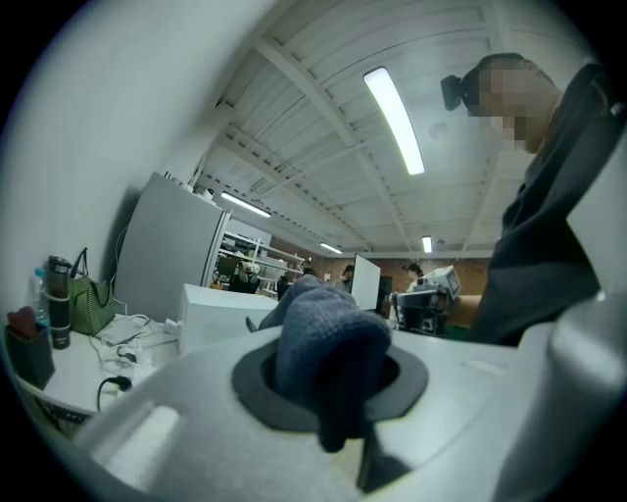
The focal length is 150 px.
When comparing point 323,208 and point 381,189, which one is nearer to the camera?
point 381,189

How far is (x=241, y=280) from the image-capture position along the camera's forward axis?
6.399ft

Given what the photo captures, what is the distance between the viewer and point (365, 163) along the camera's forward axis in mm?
1585

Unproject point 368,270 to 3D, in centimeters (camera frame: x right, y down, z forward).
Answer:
(82.2, 31.7, 231.0)

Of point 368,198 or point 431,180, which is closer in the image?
point 431,180

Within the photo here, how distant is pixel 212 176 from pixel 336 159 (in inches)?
103.77

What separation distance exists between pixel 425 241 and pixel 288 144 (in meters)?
3.027

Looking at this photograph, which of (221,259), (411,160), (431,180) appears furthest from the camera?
(221,259)

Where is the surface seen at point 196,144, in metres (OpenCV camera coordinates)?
(-1.139, -0.995, 0.972)

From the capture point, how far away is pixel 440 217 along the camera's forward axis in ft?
7.934

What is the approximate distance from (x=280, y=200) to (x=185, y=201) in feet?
8.893

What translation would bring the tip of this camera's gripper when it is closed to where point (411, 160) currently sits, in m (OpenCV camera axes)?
(0.877, -0.906, 1.020)

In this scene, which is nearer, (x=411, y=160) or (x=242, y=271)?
(x=411, y=160)

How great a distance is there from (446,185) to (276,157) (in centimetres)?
256.2

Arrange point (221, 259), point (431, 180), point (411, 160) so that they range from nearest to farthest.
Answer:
point (411, 160), point (431, 180), point (221, 259)

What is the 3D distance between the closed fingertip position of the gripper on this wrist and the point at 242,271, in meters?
2.134

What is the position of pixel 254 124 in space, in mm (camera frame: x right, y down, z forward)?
(-784, -1558, 1405)

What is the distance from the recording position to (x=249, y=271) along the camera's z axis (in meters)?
2.003

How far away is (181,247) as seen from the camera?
2.035 ft

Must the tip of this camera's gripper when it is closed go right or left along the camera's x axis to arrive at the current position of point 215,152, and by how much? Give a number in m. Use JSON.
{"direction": "left", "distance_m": 1.704}

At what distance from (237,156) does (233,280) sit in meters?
1.832

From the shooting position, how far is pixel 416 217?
8.723 feet

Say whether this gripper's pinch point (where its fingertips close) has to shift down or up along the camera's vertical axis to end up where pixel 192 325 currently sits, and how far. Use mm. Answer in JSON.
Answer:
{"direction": "down", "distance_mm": 158}

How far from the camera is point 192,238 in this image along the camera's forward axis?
0.669 meters

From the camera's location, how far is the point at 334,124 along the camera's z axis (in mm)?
1183

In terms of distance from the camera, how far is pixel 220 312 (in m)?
0.391

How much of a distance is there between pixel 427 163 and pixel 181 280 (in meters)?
2.612
